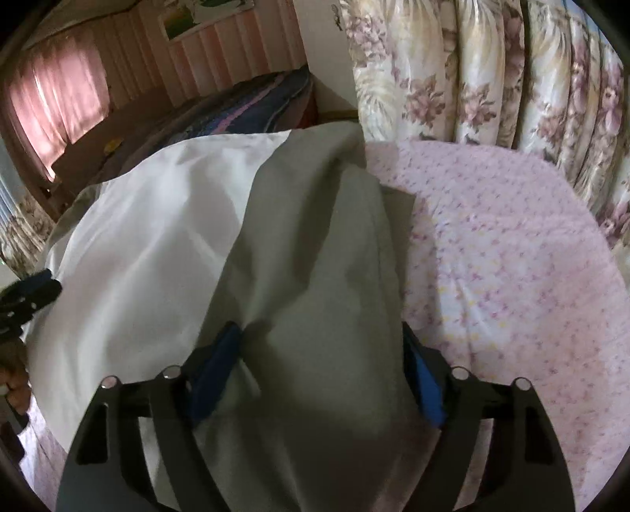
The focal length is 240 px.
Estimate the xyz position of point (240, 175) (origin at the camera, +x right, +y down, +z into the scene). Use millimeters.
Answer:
(-58, -64, 173)

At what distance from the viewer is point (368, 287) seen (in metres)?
0.110

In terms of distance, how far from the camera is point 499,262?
0.127 metres

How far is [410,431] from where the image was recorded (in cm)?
8.2

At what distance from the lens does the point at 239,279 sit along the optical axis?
12.1cm

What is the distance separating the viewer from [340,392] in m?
0.083

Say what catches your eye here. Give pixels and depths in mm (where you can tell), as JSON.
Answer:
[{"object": "grey sleeve", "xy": [315, 236], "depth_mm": 132}, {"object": "floral bedsheet", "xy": [512, 244], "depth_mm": 132}, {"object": "flowered curtain", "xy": [492, 66]}]

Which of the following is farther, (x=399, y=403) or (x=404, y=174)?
(x=404, y=174)

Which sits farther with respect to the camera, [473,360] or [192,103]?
[192,103]

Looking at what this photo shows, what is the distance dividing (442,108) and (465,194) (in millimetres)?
125

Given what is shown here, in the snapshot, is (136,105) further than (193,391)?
Yes

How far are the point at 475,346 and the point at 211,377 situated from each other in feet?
0.412

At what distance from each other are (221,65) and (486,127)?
10.959 feet

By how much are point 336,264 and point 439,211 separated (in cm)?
10.4

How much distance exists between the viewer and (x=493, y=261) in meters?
0.129

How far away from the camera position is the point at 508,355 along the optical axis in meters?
0.092

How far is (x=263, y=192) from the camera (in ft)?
0.506

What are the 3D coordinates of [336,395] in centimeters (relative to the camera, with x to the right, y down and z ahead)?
(0.8, 5.3, 8.3)
